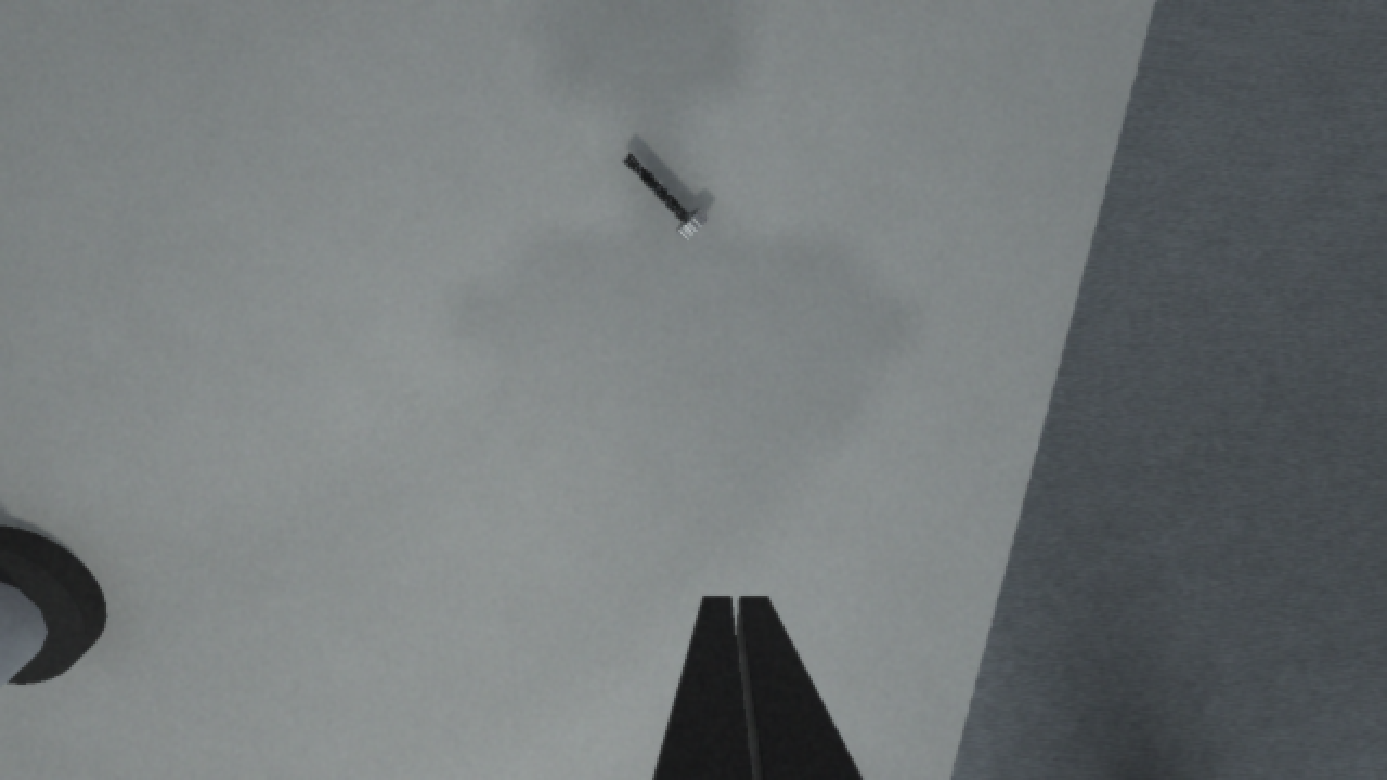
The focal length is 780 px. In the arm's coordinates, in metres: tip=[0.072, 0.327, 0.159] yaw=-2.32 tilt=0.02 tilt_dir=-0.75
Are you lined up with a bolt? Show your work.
Bolt: pixel (670, 202)
Where the gripper would land: (688, 235)
Gap right in the picture ≈ -0.009 m
Gap up in the picture ≈ 0.014 m
Picture right, in the arm's axes = (cos(yaw), sin(yaw)) = (cos(-2.32), sin(-2.32)) = (-0.681, -0.732)
Picture up, in the arm's axes = (-sin(yaw), cos(yaw)) = (0.732, -0.681)
Move = gap right × picture right + gap up × picture up = -0.009 × (-0.681, -0.732) + 0.014 × (0.732, -0.681) = (0.016, -0.003) m
New position = tip + move = (0.072, 0.327) + (0.016, -0.003) = (0.088, 0.324) m
Distance to move = √(0.016² + (-0.003)²) = 0.016 m
Lined up (within 0.02 m)? 0.016 < 0.02, so yes
